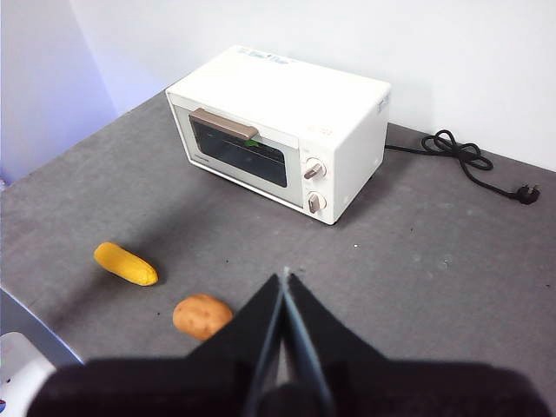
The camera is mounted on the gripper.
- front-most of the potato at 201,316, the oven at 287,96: the potato
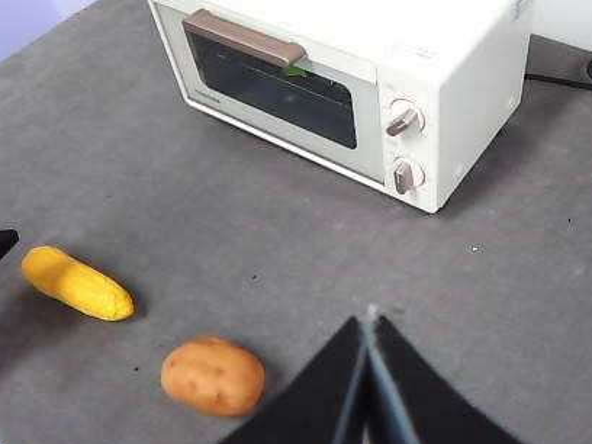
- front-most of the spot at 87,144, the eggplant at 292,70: the eggplant at 292,70
